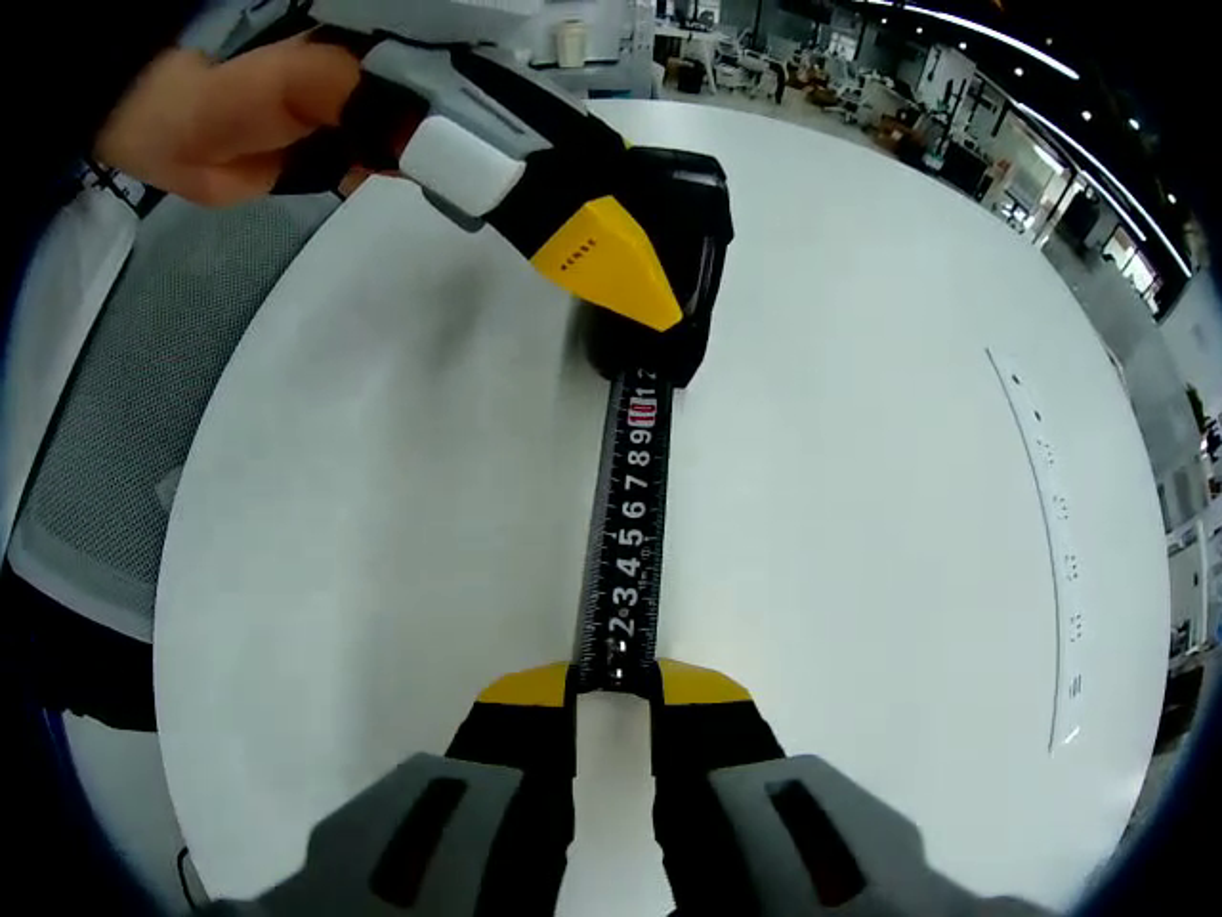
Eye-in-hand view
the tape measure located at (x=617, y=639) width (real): 1 inch
